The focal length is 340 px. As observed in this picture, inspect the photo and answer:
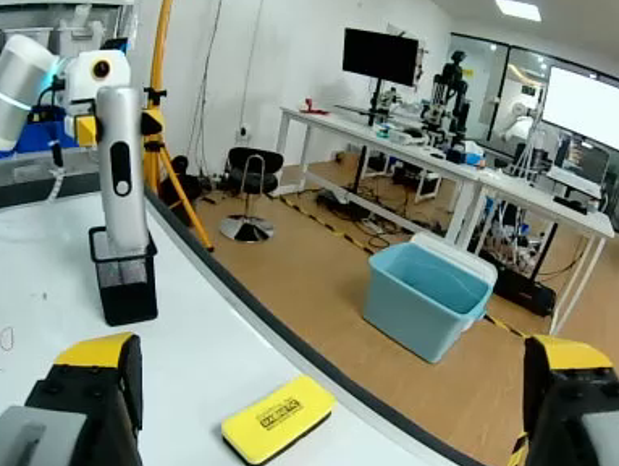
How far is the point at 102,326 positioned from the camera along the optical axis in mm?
355

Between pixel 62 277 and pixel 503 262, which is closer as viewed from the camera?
pixel 62 277

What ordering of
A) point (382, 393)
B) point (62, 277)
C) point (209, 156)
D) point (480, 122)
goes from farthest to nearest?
point (480, 122) → point (209, 156) → point (382, 393) → point (62, 277)

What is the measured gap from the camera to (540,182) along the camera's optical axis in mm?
1800

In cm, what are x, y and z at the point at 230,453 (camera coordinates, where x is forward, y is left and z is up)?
(25.9, 7.5, -20.4)

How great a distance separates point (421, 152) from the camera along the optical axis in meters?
1.809

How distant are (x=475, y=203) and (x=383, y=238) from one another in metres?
0.870

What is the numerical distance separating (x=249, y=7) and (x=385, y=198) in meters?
2.201

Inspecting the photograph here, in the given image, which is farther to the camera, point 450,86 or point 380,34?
point 450,86

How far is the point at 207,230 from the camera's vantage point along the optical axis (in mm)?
2162

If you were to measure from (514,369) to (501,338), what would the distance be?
0.238 m

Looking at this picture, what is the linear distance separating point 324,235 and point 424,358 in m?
1.175

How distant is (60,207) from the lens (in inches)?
22.01

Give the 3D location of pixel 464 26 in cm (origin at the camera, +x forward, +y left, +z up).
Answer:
(464.8, -266.7, 351.7)

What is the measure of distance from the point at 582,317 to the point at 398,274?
1.477m

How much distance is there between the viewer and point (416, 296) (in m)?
1.366

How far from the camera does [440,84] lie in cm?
306.9

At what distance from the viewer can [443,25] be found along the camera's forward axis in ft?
15.192

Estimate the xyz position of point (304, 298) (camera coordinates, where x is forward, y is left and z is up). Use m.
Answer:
(1.731, 0.027, -0.337)

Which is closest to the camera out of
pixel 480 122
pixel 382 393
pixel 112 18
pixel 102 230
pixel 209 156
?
pixel 102 230

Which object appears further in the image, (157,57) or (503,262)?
(503,262)

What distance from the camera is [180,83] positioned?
2325 millimetres

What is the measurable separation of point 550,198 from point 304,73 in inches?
101.78
